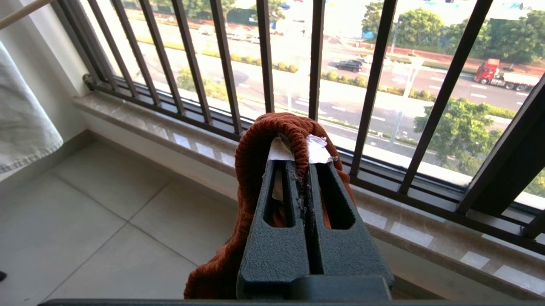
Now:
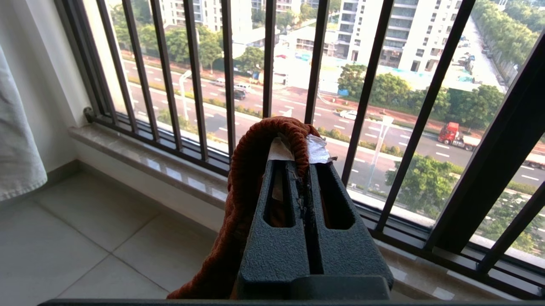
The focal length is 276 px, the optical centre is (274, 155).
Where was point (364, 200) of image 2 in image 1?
[388, 158]
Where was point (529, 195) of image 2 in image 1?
out of view
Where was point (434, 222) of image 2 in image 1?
[470, 180]
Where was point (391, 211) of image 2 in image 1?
[418, 170]
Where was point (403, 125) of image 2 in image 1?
[434, 66]
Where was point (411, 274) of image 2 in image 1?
[439, 239]
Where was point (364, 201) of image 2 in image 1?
[387, 159]
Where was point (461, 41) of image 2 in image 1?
out of view
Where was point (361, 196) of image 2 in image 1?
[384, 152]
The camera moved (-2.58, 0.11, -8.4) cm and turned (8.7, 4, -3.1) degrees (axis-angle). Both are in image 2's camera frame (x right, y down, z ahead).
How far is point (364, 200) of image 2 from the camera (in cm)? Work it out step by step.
Match in image 1: (388, 158)
Lens distortion: small
Without the rotation = (388, 158) rotated by (-8.7, -4, 3.1) degrees = (366, 205)
Disparity in y = 205 - 200 = 5 px, too small to triangulate
Depth by eye ≈ 77.8 cm
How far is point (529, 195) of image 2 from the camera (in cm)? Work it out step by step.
Match in image 1: out of view, so can't triangulate
Depth by eye ≈ 53.3 cm
